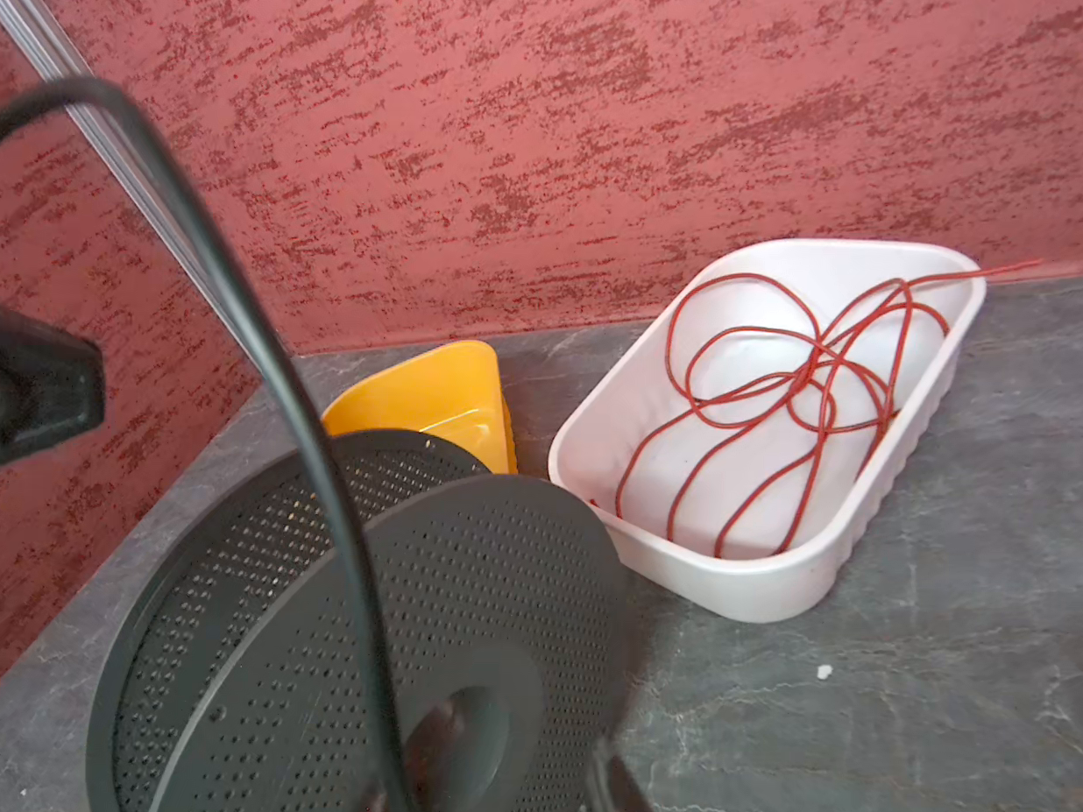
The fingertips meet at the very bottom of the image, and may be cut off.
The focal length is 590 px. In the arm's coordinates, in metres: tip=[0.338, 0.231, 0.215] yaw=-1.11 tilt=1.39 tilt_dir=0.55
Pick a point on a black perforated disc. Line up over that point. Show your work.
Black perforated disc: at (497, 561)
Where the gripper would land: (483, 786)
Error right in the image ≈ -0.018 m (as if seen from straight overhead; perspective puts the point's pixel right of the landing spot)
Error up in the image ≈ 0.092 m
Image right, in the arm's axes = (cos(yaw), sin(yaw)) = (cos(-1.11), sin(-1.11)) = (0.445, -0.896)
Image up, in the arm's axes = (-sin(yaw), cos(yaw)) = (0.896, 0.445)
Move = error right * image right + error up * image up = -0.018 * (0.445, -0.896) + 0.092 * (0.896, 0.445) = (0.074, 0.057) m
Goal = tip + move = (0.338, 0.231) + (0.074, 0.057) = (0.412, 0.288) m
Length of the move = sqrt(0.074^2 + 0.057^2) = 0.093 m
Lined up to begin with (within 0.02 m)? 0.093 >= 0.02, so no
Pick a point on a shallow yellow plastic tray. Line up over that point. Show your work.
Shallow yellow plastic tray: at (439, 396)
Where the gripper would land: (483, 786)
Error right in the image ≈ -0.115 m
Error up in the image ≈ 0.392 m
Image right, in the arm's axes = (cos(yaw), sin(yaw)) = (cos(-1.11), sin(-1.11)) = (0.445, -0.896)
Image up, in the arm's axes = (-sin(yaw), cos(yaw)) = (0.896, 0.445)
Move = error right * image right + error up * image up = -0.115 * (0.445, -0.896) + 0.392 * (0.896, 0.445) = (0.300, 0.277) m
Goal = tip + move = (0.338, 0.231) + (0.300, 0.277) = (0.638, 0.508) m
Length of the move = sqrt(0.300^2 + 0.277^2) = 0.408 m
Lined up to begin with (within 0.02 m)? 0.408 >= 0.02, so no
